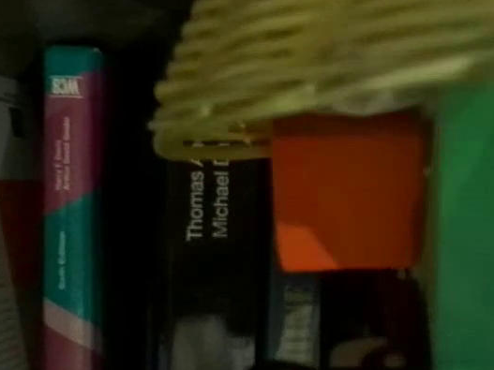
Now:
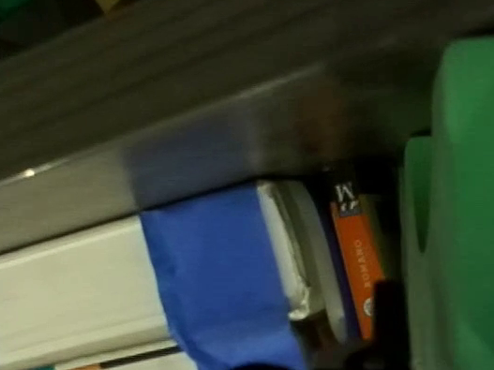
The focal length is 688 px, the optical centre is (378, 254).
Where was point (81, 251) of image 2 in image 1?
out of view
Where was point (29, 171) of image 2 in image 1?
out of view
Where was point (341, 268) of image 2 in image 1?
out of view
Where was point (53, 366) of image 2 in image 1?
out of view
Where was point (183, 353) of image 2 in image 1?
out of view
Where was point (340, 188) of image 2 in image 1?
out of view
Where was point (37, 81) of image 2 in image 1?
out of view
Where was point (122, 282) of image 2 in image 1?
out of view
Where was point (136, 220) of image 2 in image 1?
out of view
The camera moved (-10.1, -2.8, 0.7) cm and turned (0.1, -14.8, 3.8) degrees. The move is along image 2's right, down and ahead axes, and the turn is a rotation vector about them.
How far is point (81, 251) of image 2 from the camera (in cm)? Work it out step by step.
Same point in image 1: out of view, so can't triangulate
Estimated depth: about 26.3 cm
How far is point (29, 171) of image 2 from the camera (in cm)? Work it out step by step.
Same point in image 1: out of view, so can't triangulate
Estimated depth: about 15.0 cm
